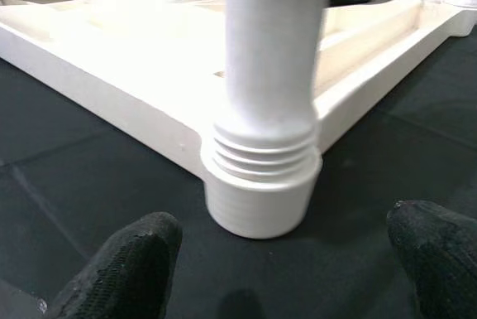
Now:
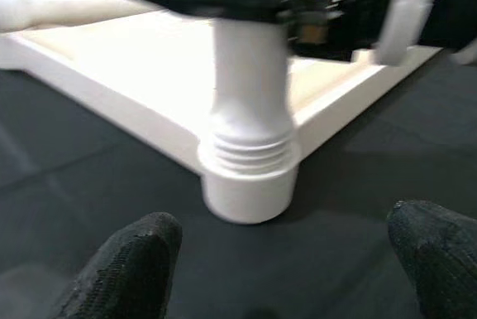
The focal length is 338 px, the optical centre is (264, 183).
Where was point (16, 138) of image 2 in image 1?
out of view
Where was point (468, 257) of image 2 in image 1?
on the gripper
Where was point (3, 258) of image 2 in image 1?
out of view
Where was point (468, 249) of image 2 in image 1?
on the gripper
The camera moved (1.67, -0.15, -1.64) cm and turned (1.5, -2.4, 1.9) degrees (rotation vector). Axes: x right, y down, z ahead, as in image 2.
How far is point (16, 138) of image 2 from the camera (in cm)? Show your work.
Same point in image 1: out of view, so can't triangulate
Estimated depth ≈ 27.7 cm
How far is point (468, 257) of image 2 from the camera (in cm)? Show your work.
Same point in image 1: it moves with the camera, so can't triangulate
Estimated depth ≈ 6.9 cm
